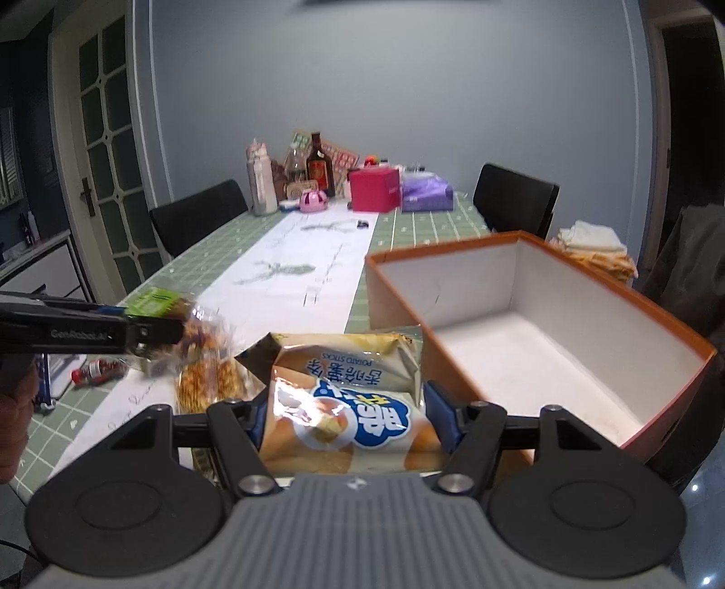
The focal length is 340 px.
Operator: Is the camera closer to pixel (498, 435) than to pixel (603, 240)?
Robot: yes
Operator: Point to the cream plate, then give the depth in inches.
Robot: No cream plate in view, so I can't say.
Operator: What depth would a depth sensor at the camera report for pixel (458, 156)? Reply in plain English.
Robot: The distance between the lens and pixel (458, 156) is 44 in.
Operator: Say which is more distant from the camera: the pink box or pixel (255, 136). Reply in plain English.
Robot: Between the pink box and pixel (255, 136), the greater distance from the camera belongs to pixel (255, 136).
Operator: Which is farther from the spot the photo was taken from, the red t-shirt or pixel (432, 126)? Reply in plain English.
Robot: This image doesn't seem to have a red t-shirt in it.
